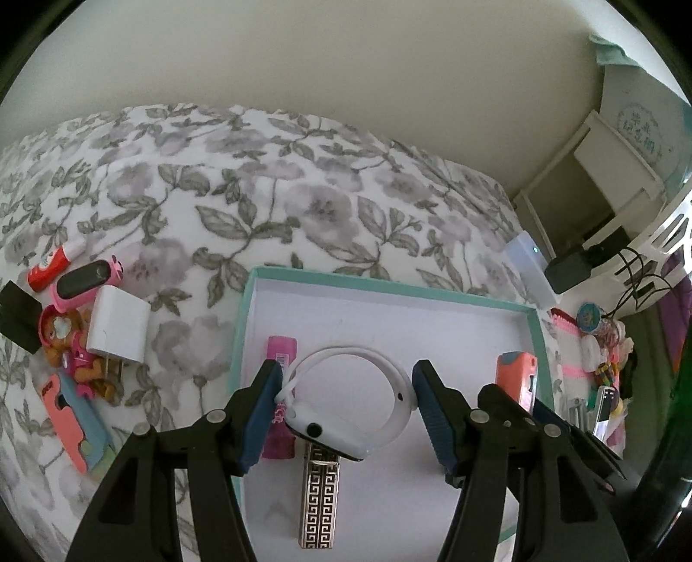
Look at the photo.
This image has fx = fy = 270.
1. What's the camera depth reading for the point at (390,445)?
172 millimetres
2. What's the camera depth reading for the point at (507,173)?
445 millimetres
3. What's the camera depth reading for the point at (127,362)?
139 millimetres
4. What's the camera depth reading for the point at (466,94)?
312 millimetres
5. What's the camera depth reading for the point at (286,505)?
133 millimetres
